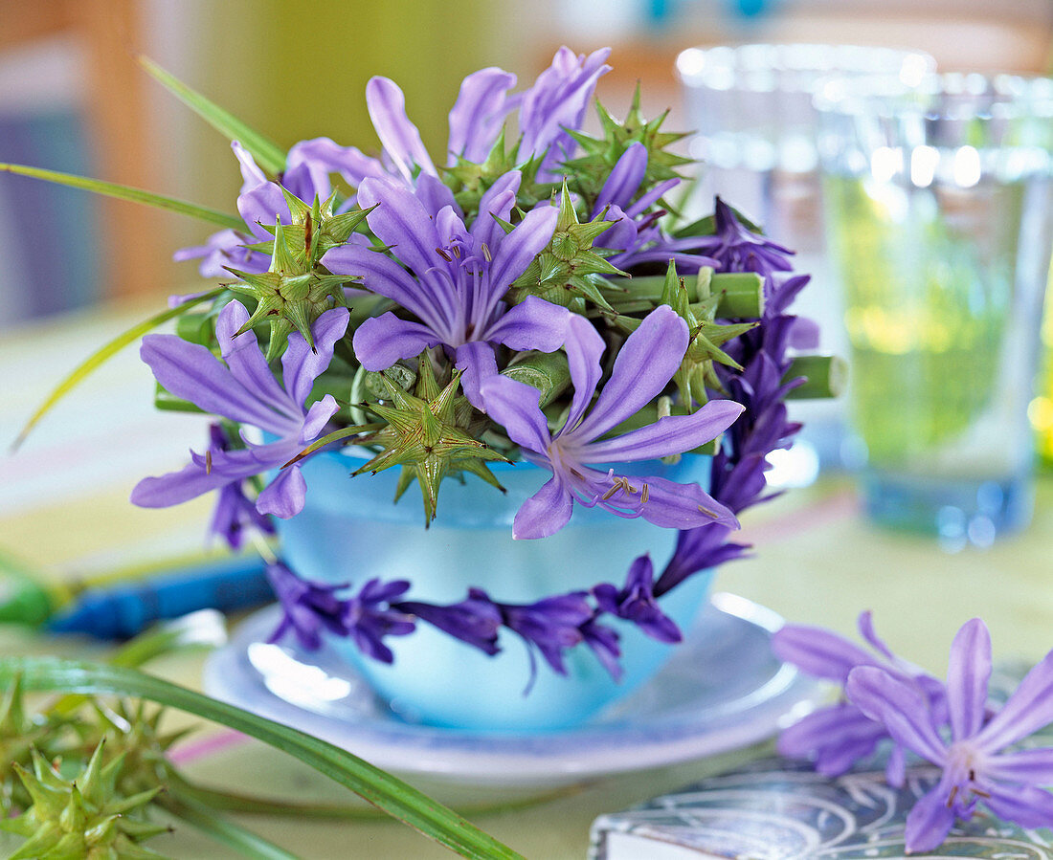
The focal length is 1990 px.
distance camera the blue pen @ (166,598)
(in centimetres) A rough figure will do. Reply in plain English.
Approximately 57 centimetres.
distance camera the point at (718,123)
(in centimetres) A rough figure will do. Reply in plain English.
Approximately 77 centimetres.
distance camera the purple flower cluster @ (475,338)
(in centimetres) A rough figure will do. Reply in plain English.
Approximately 40 centimetres.
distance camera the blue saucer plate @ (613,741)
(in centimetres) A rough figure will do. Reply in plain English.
Approximately 44 centimetres.
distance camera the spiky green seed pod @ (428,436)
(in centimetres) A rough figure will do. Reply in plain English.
Approximately 39 centimetres.
